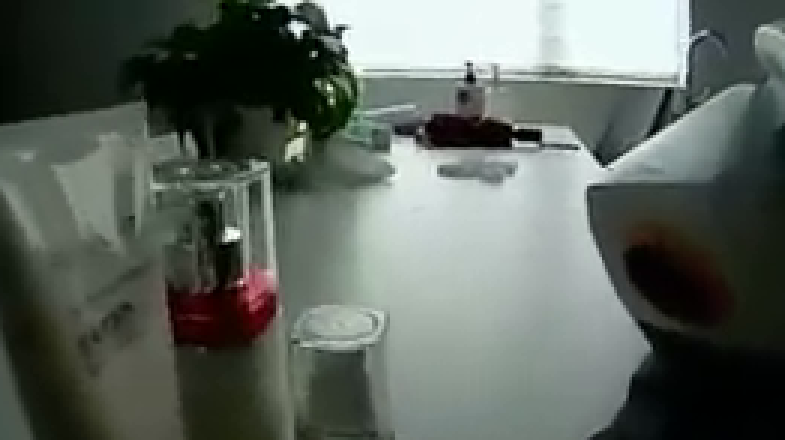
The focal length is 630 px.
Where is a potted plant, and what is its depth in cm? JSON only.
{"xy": [247, 79], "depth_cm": 94.6}
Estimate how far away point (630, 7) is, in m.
2.232
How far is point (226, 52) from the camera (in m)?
0.944
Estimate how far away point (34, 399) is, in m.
0.110
